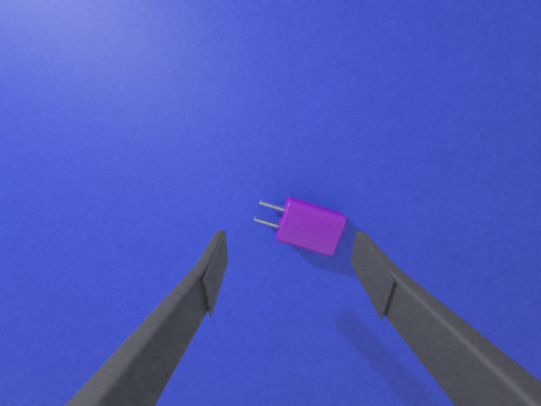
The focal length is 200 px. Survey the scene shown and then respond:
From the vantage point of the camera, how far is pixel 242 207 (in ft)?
0.511

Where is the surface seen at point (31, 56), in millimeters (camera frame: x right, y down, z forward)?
(-164, -101, 139)

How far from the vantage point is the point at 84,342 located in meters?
0.185

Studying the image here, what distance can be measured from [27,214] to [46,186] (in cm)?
3.0

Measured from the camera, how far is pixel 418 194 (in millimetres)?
150

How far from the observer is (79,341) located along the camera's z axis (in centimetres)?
18.5

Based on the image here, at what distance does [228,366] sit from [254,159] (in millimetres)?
189

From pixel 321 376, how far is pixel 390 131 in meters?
0.218

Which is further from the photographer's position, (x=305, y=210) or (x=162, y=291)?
(x=162, y=291)

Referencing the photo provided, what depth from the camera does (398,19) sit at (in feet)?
0.423

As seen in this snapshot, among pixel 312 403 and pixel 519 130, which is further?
pixel 312 403

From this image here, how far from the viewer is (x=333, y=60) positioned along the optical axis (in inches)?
5.29

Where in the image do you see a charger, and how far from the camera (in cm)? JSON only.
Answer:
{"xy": [308, 226], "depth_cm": 13.6}

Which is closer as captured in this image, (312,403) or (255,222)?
(255,222)

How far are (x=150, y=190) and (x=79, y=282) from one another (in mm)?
106

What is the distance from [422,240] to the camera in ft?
0.516

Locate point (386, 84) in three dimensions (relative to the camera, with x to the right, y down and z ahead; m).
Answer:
(0.079, -0.080, 0.136)

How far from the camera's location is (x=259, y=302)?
0.172 m
